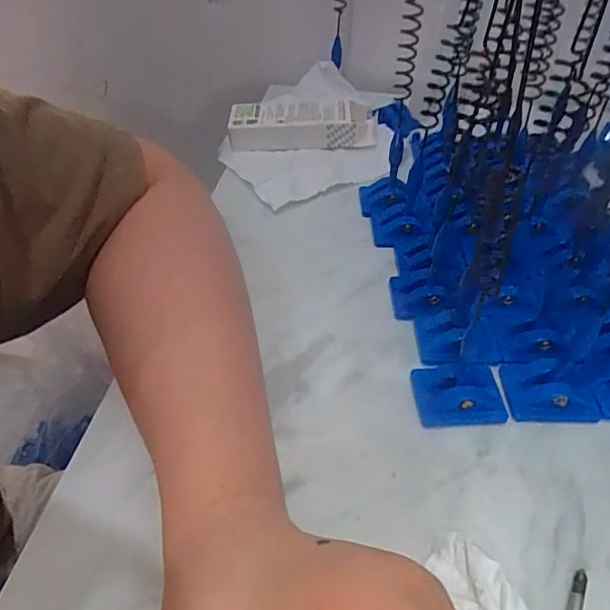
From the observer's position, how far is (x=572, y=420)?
0.886 feet

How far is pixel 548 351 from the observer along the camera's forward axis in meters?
0.290

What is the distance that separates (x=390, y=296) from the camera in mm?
336

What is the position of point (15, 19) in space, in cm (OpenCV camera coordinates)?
(-33.7, -33.1, 61.7)

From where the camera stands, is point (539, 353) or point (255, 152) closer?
point (539, 353)

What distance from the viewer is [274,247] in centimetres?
37.8

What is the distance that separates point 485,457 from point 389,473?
0.159 ft

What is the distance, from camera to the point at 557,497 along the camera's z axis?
0.244 m

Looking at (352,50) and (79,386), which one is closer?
(352,50)

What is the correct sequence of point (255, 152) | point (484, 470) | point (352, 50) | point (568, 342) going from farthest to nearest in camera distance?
1. point (352, 50)
2. point (255, 152)
3. point (568, 342)
4. point (484, 470)

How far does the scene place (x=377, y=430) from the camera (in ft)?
0.886

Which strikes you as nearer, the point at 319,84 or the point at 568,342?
the point at 568,342

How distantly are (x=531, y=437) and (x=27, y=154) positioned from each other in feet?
0.931

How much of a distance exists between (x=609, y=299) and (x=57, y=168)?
31.3 centimetres

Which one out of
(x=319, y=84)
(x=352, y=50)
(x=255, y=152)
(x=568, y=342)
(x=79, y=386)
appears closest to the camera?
(x=568, y=342)

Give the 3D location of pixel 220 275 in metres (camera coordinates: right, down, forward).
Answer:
(-0.045, -0.016, 0.281)

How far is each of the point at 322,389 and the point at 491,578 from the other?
0.121 meters

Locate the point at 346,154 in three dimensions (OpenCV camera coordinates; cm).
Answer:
(3.6, -12.9, 45.6)

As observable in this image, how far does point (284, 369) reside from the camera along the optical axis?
29.8cm

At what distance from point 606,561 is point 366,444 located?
111mm

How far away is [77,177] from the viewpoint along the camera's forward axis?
0.274 metres

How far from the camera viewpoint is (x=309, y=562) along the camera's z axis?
0.152 meters

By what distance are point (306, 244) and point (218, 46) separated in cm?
32.2
